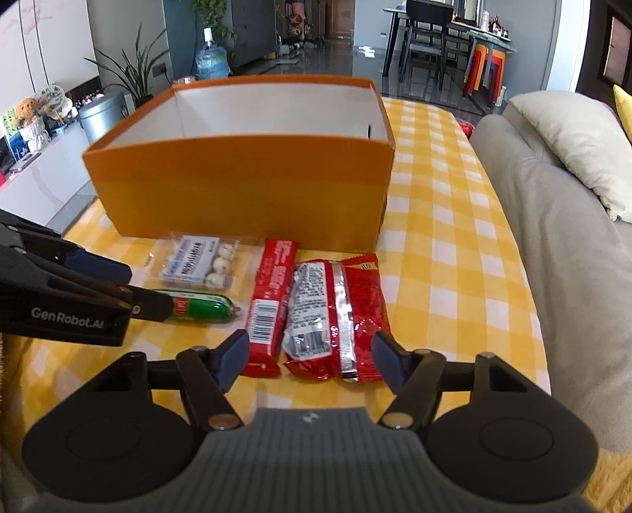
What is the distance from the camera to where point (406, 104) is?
22.95 inches

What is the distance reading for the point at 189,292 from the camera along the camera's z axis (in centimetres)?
22.6

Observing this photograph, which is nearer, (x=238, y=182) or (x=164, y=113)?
(x=238, y=182)

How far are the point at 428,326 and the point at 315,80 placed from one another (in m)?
0.328

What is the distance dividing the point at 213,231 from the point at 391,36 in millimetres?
3267

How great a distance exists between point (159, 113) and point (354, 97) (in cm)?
27.0

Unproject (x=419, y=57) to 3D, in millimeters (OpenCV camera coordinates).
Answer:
(1368, -2668, 2895)

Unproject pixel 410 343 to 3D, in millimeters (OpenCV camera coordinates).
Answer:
(75, 58, 214)

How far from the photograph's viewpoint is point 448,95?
2.115 meters

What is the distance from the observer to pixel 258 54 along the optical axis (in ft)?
8.512

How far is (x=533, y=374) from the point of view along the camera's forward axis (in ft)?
0.619

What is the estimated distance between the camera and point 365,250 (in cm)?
27.4

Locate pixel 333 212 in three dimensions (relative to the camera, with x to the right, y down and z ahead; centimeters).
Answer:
(1.8, -4.5, 24.4)

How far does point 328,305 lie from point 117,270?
0.156 meters

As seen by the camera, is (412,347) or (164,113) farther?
(164,113)

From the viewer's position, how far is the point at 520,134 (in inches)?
23.30

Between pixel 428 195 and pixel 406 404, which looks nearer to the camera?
pixel 406 404

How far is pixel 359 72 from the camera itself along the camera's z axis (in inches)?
97.73

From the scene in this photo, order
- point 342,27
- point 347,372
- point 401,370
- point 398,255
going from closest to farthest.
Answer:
1. point 401,370
2. point 347,372
3. point 398,255
4. point 342,27

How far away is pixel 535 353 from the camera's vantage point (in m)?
0.201

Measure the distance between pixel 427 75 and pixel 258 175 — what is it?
3.388m

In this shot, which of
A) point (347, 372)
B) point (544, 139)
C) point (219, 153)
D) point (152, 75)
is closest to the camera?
point (347, 372)

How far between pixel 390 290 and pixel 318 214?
8.9cm
